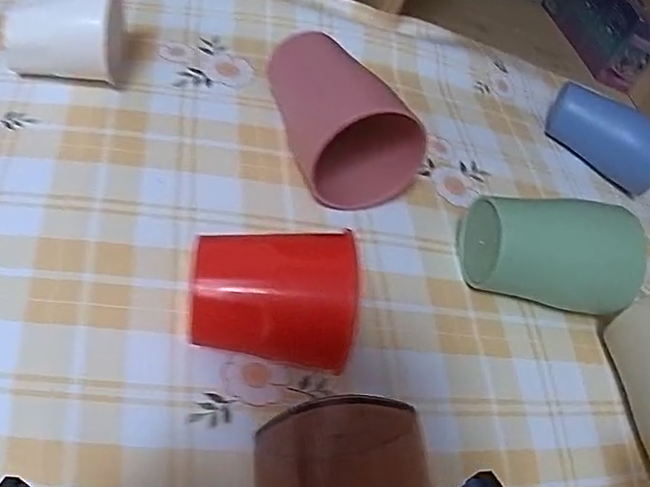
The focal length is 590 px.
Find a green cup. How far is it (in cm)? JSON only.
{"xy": [560, 254], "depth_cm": 29.1}
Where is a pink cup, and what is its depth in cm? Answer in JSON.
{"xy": [357, 146], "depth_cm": 35.0}
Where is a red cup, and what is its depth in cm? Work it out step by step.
Location: (278, 298)
Edge pixels: (190, 296), (357, 301)
Span in the image = sqrt((357 - 190)^2 + (301 - 296)^2) = 167 px
Actual span: about 6.6 cm
Depth = focal length * actual span / span in the image = 590 * 6.6 / 167 = 23.3 cm
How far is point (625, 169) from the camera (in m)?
0.41
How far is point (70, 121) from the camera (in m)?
0.32
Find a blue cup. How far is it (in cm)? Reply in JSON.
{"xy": [596, 129], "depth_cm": 41.1}
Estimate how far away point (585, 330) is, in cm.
33.9
